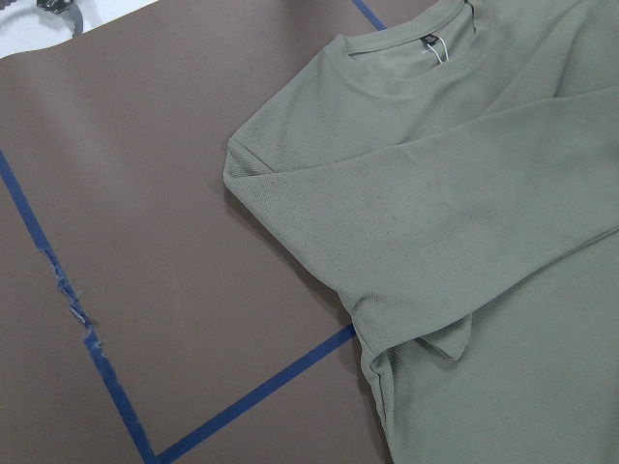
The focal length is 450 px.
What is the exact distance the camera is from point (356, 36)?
0.483 meters

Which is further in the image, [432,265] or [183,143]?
[183,143]

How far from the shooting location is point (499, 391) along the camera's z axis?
36.1 cm

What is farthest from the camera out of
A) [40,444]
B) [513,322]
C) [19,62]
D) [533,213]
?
[19,62]

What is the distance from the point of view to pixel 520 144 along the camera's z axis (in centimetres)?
43.8

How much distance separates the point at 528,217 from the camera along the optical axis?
0.413 meters

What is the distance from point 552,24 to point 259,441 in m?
0.526

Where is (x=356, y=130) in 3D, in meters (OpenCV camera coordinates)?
(0.046, -0.102, 0.442)

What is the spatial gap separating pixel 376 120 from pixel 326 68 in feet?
0.256

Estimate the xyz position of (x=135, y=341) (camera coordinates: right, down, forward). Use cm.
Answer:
(-14.0, 8.6, 36.1)

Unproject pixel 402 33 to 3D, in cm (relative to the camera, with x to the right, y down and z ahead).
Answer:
(10.0, -21.8, 48.6)

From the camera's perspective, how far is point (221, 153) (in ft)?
1.396

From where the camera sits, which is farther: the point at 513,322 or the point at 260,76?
the point at 260,76

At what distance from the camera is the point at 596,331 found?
382 mm

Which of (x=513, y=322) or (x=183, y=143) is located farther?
(x=183, y=143)

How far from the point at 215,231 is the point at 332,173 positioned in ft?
0.397

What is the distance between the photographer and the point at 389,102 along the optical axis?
1.491 ft

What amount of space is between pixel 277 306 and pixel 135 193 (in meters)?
0.164

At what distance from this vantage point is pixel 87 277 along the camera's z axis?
377 mm

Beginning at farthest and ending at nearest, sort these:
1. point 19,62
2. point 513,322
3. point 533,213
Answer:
point 19,62
point 533,213
point 513,322

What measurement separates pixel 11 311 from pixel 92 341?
0.238ft

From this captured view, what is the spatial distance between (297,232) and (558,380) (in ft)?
0.814

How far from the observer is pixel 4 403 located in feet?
1.116
